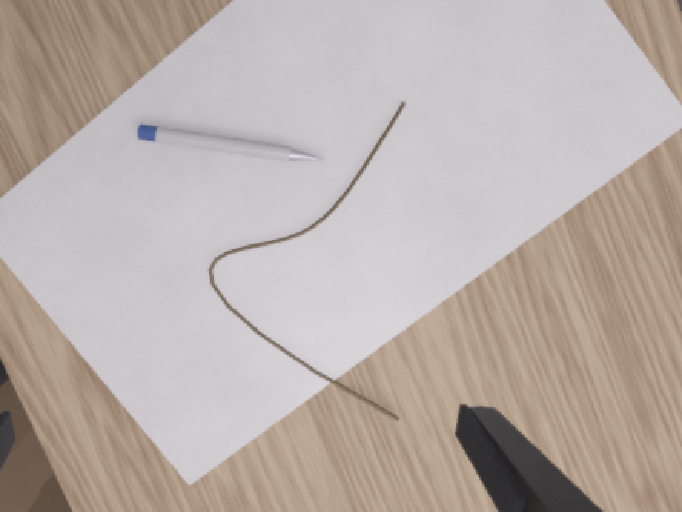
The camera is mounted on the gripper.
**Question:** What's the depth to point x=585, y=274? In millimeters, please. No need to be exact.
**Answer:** Its depth is about 415 mm.

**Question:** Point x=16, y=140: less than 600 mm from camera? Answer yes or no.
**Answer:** yes

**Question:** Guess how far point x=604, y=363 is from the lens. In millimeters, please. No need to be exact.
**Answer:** It's 429 mm away.

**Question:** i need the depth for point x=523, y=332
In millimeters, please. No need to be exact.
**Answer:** Depth: 415 mm.

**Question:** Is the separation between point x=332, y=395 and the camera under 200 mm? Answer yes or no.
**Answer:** no

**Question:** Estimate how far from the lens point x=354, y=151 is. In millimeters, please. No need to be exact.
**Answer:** The camera is 371 mm from point x=354, y=151.

